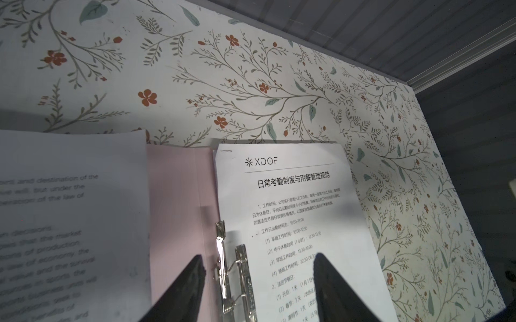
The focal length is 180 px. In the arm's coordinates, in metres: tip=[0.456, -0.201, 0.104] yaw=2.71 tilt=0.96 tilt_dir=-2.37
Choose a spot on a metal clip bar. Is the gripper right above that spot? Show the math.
Metal clip bar: at (223, 265)
Where the gripper would land: (215, 257)
Error right in the picture: about 0.007 m
Error up in the picture: about -0.006 m
Picture right, in the arm's axes = (cos(yaw), sin(yaw)) = (cos(2.71), sin(2.71)) = (-0.908, 0.418)
Picture up, in the arm's axes = (-sin(yaw), cos(yaw)) = (-0.418, -0.908)
Move = error right * picture right + error up * picture up = 0.007 * (-0.908, 0.418) + (-0.006) * (-0.418, -0.908) = (-0.004, 0.008) m
Goal = tip + move = (0.456, -0.201) + (-0.004, 0.008) = (0.452, -0.193) m
Length of the move = sqrt((-0.004)^2 + 0.008^2) = 0.009 m
Lined up (within 0.02 m)? 0.009 < 0.02, so yes
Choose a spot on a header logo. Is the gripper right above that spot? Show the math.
Header logo: at (261, 161)
Where the gripper would land: (215, 257)
Error right in the picture: about 0.045 m
Error up in the picture: about 0.093 m
Picture right, in the arm's axes = (cos(yaw), sin(yaw)) = (cos(2.71), sin(2.71)) = (-0.908, 0.418)
Picture up, in the arm's axes = (-sin(yaw), cos(yaw)) = (-0.418, -0.908)
Move = error right * picture right + error up * picture up = 0.045 * (-0.908, 0.418) + 0.093 * (-0.418, -0.908) = (-0.080, -0.066) m
Goal = tip + move = (0.456, -0.201) + (-0.080, -0.066) = (0.376, -0.267) m
Length of the move = sqrt((-0.080)^2 + (-0.066)^2) = 0.104 m
Lined up (within 0.02 m)? 0.104 >= 0.02, so no
